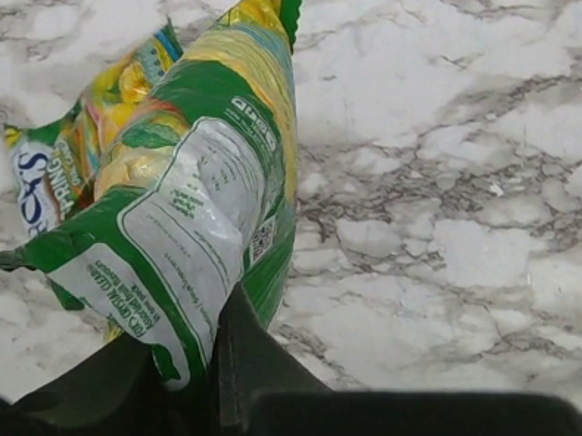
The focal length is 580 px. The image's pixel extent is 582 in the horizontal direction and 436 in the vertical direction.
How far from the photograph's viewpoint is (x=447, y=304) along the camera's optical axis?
357mm

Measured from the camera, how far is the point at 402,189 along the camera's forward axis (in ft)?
1.217

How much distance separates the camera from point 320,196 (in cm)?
37.2

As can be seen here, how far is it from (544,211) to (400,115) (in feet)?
0.342

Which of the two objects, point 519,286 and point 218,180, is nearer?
point 218,180

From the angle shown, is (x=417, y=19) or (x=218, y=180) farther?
(x=417, y=19)

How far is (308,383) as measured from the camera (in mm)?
82

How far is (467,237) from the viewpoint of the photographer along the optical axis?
14.33 inches

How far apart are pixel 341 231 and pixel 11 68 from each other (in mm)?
263

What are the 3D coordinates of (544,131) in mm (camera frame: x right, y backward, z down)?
(156, -374, -53)

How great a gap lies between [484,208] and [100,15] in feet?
0.958

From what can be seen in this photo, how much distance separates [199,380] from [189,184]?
0.042m

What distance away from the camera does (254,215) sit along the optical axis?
129 millimetres

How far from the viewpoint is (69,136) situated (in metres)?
0.336

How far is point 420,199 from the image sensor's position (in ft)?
1.211

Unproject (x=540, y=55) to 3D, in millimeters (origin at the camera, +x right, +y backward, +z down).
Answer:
(157, -384, -103)

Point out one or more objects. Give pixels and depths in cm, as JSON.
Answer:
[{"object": "yellow-green packet", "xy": [69, 155], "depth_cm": 33.0}, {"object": "green-and-white packet", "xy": [195, 192], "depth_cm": 11.1}]

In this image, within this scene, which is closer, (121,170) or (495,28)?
(121,170)
